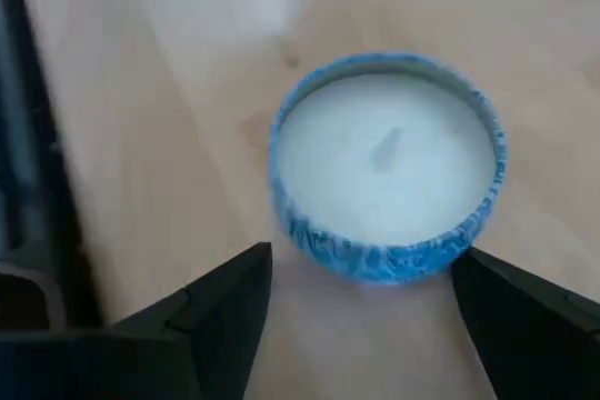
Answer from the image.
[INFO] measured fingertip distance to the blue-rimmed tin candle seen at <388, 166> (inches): 1.2
